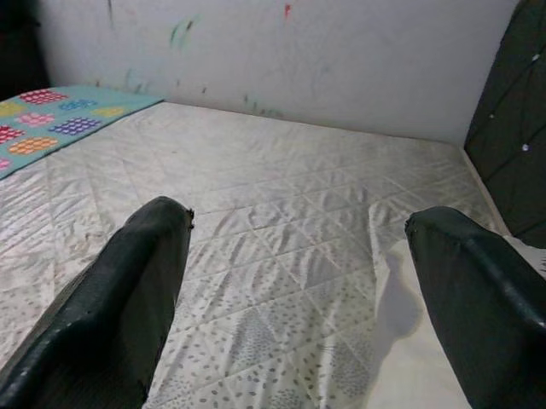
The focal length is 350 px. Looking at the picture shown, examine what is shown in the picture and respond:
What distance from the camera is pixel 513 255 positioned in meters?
0.069

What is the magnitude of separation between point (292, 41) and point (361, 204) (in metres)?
0.726

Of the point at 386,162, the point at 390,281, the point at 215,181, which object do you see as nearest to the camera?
the point at 390,281

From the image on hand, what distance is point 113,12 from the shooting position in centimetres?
141.8

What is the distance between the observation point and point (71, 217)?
77.1 centimetres

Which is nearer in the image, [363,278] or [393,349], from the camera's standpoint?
[393,349]

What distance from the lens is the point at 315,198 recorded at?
2.934ft

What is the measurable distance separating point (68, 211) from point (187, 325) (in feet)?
1.446

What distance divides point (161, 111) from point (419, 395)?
1.336 m

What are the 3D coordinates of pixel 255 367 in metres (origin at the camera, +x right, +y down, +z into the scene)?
(-0.025, 0.237, 0.497)

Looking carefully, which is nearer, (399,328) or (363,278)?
(399,328)

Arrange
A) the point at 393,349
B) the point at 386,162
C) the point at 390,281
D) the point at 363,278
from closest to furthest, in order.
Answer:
the point at 393,349, the point at 390,281, the point at 363,278, the point at 386,162

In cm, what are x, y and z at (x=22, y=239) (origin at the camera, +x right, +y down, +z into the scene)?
(-50.5, 7.5, 70.4)

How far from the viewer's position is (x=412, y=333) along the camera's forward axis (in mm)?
415

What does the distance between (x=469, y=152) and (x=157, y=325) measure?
1296mm

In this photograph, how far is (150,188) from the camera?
2.932 ft

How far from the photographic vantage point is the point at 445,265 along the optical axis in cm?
8.1

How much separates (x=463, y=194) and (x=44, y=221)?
1.036 metres

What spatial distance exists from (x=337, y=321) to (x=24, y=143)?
1078 millimetres

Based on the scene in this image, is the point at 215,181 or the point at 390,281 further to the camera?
the point at 215,181

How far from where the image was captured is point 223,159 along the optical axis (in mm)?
1058

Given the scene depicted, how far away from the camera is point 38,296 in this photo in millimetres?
580

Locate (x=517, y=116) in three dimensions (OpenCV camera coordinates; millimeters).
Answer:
(617, -216, 879)
